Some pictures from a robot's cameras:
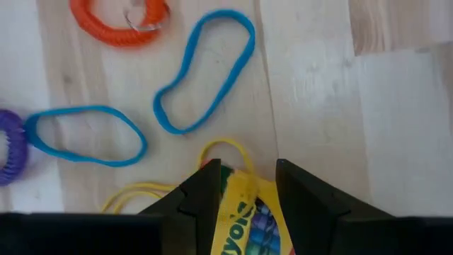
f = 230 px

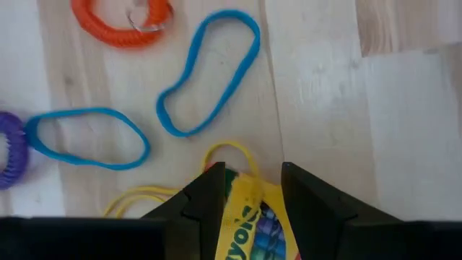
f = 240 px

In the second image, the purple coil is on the left.
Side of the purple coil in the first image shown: left.
